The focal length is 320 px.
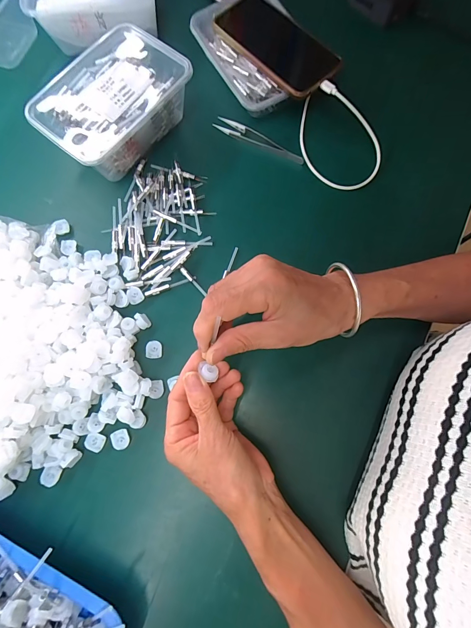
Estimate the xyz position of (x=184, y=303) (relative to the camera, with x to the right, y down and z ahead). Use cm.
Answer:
(-5.7, -1.1, 35.6)

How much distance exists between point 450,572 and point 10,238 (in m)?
0.476

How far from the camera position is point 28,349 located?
12.34 inches

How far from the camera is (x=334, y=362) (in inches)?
13.37

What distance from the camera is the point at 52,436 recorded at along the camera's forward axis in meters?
0.318

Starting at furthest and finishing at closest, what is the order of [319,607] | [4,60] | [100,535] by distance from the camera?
[4,60] → [100,535] → [319,607]

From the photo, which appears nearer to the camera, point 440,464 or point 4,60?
point 440,464

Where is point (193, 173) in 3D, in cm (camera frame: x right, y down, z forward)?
(-5.3, -17.5, 39.5)

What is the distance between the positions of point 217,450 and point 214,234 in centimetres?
24.3

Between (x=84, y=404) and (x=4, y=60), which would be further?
(x=4, y=60)

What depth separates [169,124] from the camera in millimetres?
407

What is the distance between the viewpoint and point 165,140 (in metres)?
0.415

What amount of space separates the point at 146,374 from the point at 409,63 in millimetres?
561

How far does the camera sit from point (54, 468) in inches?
12.41

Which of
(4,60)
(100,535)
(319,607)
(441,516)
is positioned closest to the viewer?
(441,516)

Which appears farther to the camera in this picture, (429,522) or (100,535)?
(100,535)

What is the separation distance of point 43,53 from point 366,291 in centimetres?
56.5

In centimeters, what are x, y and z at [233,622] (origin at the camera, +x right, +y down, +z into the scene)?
(-0.2, 27.8, 28.6)

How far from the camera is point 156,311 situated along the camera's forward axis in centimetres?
35.5

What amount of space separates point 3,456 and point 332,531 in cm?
31.2

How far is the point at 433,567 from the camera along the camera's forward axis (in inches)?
7.40

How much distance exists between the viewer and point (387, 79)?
0.477m

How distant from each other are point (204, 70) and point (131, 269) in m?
0.282
